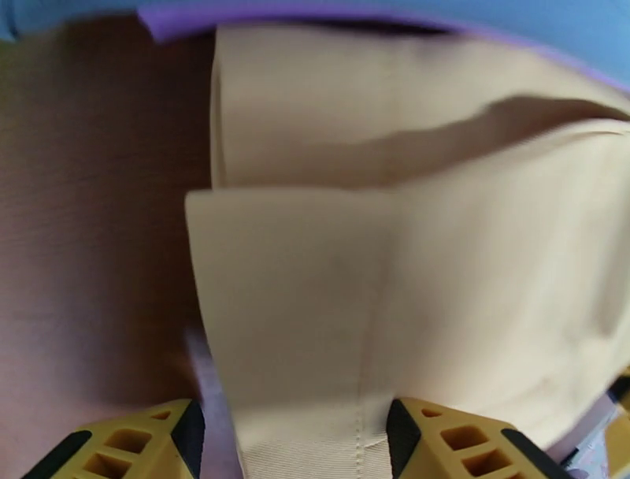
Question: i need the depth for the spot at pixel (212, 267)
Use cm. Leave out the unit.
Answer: 7.6

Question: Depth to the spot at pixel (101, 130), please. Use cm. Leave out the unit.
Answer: 6.4

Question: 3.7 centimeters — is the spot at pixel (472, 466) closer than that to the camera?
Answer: No

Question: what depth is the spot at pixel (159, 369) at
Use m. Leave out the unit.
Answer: 0.087

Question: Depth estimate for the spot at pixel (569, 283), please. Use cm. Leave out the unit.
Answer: 10.0

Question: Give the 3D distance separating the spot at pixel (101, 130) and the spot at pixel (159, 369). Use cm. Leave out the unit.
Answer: 6.8

